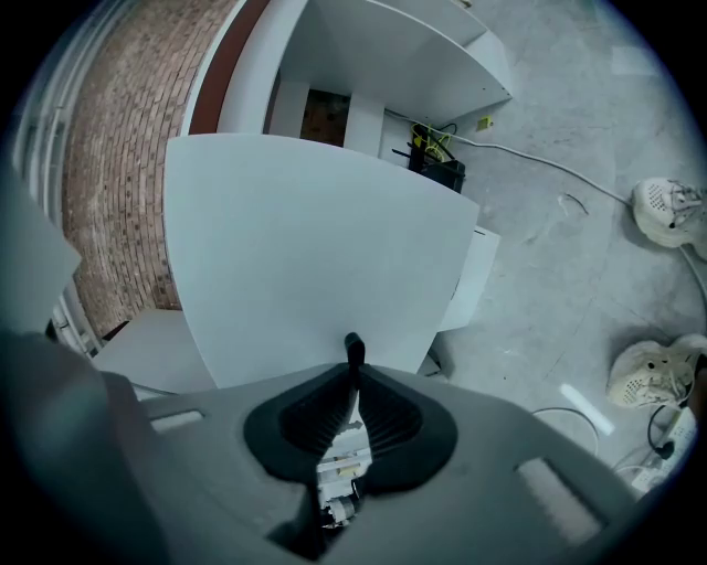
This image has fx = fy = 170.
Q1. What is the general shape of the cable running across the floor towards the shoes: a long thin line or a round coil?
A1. A long thin line

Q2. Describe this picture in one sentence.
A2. A fisheye view from above a gripper shows a plain white surface beside a brick-patterned area, with cables and a person's light-coloured shoes on a grey floor.

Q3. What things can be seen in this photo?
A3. Gripper, white panel, brick pattern, cables, shoes, power strip, grey floor

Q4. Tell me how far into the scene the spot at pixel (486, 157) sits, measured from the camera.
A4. about 41.4 cm

